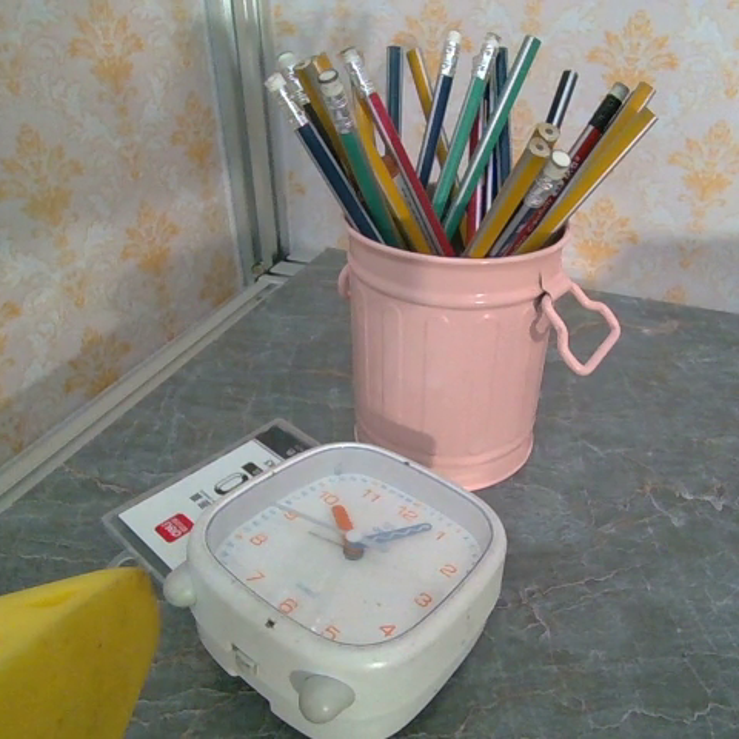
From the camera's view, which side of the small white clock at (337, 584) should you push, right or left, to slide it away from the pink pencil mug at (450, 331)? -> right
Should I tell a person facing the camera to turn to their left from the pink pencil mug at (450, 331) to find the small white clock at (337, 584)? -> no
